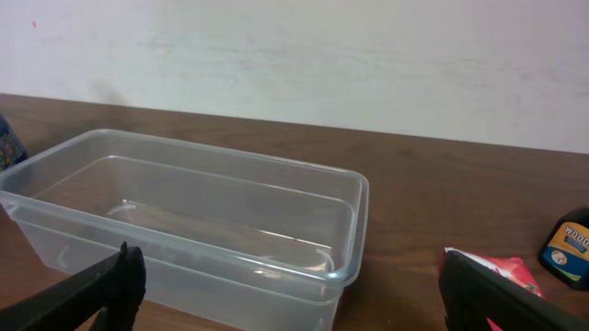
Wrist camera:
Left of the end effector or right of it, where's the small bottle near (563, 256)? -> right
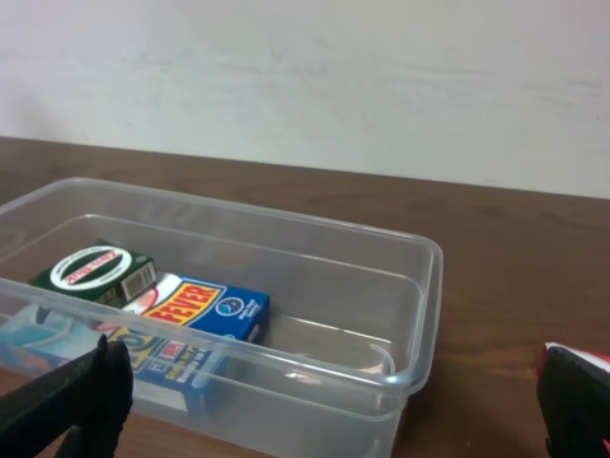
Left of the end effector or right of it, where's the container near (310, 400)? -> left
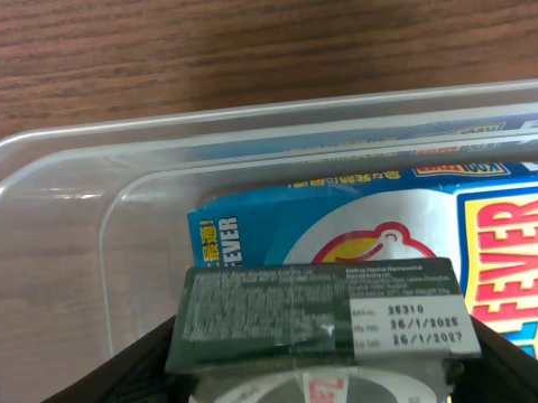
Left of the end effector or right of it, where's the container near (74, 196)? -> left
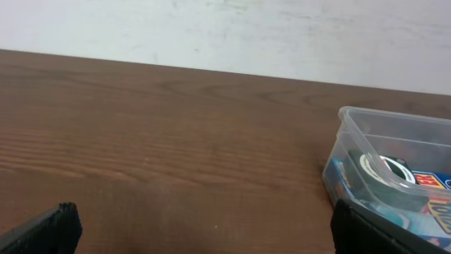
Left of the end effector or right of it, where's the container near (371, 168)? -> right
